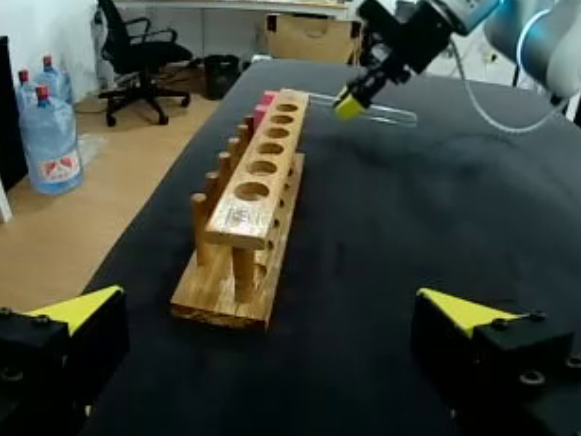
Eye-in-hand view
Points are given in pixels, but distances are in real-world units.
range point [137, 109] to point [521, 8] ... 2.5 meters.
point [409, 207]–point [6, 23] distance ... 2.3 meters.
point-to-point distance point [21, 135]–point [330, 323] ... 1.7 meters.
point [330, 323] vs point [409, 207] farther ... Point [409, 207].
